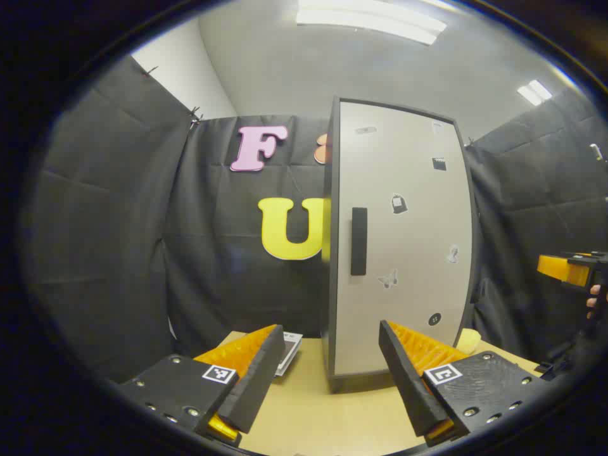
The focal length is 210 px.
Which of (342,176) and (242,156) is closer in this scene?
(342,176)

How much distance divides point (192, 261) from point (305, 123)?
1.14 meters

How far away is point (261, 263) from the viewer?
93.0 centimetres

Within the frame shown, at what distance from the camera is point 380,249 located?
41.7cm

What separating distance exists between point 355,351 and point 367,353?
0.104 ft

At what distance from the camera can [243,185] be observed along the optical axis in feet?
3.32

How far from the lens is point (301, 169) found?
42.00 inches

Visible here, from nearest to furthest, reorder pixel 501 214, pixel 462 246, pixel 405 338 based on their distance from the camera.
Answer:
pixel 405 338
pixel 462 246
pixel 501 214

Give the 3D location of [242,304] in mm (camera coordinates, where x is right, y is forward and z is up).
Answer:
(-307, 893, -419)

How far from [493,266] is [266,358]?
1164 mm

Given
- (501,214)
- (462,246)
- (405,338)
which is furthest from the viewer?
(501,214)

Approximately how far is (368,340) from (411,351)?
39.4 centimetres

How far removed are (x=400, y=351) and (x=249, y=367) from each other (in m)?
0.09

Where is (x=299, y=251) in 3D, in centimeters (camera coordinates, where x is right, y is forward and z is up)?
(-2.1, 94.8, -12.7)

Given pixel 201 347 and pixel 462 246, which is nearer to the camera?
pixel 462 246

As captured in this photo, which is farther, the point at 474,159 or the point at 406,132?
the point at 474,159

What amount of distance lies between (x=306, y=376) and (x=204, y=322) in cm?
57.3

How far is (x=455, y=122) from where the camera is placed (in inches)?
17.03

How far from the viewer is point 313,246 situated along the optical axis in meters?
0.95

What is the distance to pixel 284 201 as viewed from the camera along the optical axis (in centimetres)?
100.3

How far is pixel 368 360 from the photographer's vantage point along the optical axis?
0.40 metres

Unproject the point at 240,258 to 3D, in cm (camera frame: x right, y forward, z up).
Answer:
(-30.7, 92.7, -16.4)

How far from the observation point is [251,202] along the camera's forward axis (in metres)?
0.99
